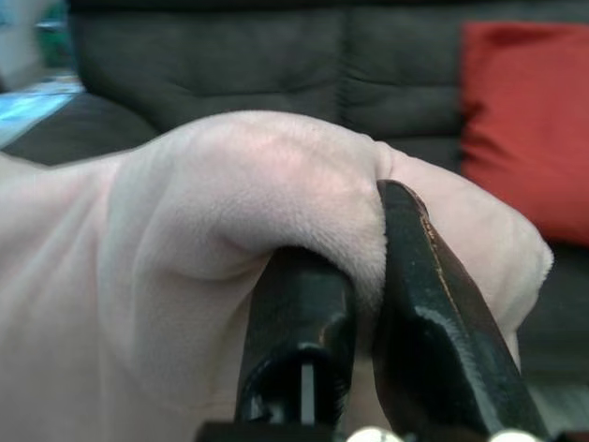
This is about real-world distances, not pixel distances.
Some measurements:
Pixel <208, 271> to pixel <355, 80>, how far?

0.938 meters

Looking at this photo, what's the depth of pixel <208, 271>?

0.068 meters

Are the camera and pixel <156, 303> less than 0.03 meters apart?

Nope

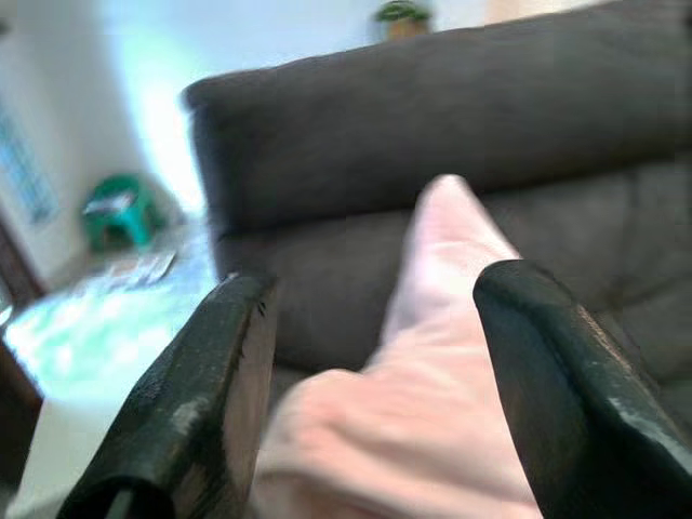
Pixel <487, 300> to pixel <217, 218>, how far?

0.518 meters

Looking at this photo, what's the depth of pixel <437, 384>?

0.233 meters

Are the camera and pixel <487, 300> less than 0.2 meters apart?

Yep

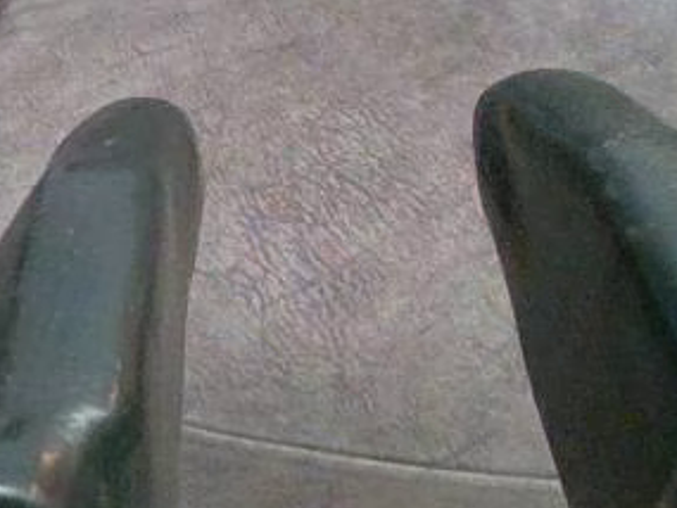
Pixel <545, 127> to pixel <36, 262>, how far?

0.045 meters

Looking at this photo, what's the depth of pixel <545, 127>?

0.084 meters

Are the camera and pixel <243, 24> less than 0.8 meters apart?

Yep

